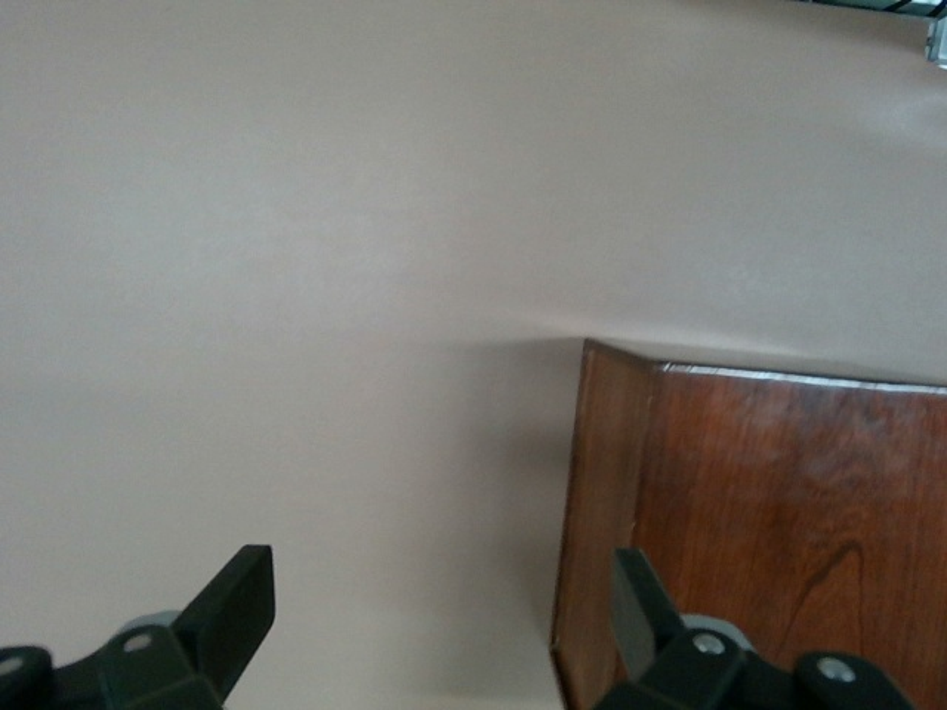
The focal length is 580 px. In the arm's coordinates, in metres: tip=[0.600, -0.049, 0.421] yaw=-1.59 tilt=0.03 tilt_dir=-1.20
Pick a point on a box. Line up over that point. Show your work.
Box: at (799, 519)
Going straight down, the gripper lands at: (455, 391)
Gap right in the picture ~ 0.236 m
Gap up in the picture ~ -0.068 m
Picture right, in the arm's axes = (cos(yaw), sin(yaw)) = (cos(-1.59), sin(-1.59)) = (-0.019, -1.000)
Picture up, in the arm's axes = (-sin(yaw), cos(yaw)) = (1.000, -0.019)
Move = gap right * picture right + gap up * picture up = 0.236 * (-0.019, -1.000) + (-0.068) * (1.000, -0.019) = (-0.072, -0.235) m
Goal = tip + move = (0.600, -0.049) + (-0.072, -0.235) = (0.528, -0.284) m
Distance to move = sqrt((-0.072)**2 + (-0.235)**2) = 0.246 m
Lined up before the move (within 0.02 m)? 0.246 >= 0.02, so no
